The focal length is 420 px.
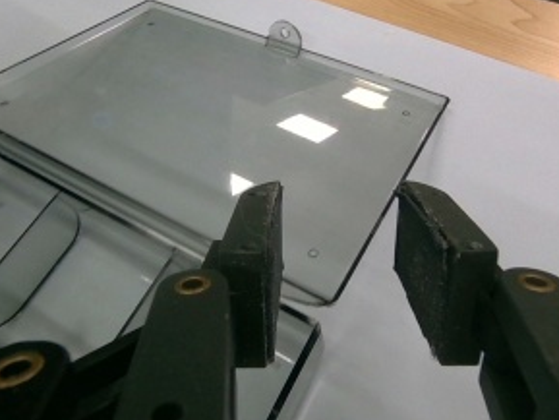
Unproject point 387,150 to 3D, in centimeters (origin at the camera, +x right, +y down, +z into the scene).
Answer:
(5.0, -2.8, 19.0)

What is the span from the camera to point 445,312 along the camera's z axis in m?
0.074

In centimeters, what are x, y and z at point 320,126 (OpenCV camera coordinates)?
(2.0, -4.0, 20.2)

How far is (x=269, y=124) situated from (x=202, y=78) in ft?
0.164

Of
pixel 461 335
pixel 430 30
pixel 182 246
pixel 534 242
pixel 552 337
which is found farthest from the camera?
pixel 430 30

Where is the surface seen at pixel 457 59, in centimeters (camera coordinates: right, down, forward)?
(9.1, -7.7, 20.6)

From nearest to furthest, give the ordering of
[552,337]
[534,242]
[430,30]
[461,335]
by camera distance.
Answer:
[552,337] → [461,335] → [534,242] → [430,30]

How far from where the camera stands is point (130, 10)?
10.25 inches

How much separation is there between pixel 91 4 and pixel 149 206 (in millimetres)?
156

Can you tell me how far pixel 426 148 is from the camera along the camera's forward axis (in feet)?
0.617

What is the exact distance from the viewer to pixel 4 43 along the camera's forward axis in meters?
0.265

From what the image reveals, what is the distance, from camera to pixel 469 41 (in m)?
0.236

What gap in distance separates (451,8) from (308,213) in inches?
6.69

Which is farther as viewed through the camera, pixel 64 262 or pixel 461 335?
pixel 64 262

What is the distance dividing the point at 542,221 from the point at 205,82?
17.5 centimetres

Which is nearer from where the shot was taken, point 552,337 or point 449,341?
point 552,337

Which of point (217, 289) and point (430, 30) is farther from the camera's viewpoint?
point (430, 30)

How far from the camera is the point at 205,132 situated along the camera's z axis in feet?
0.691

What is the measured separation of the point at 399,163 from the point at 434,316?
0.388 feet

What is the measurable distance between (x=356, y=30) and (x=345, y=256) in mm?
130

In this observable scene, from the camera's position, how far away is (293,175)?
193 millimetres

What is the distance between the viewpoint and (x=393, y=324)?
0.517ft

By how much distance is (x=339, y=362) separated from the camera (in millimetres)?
155
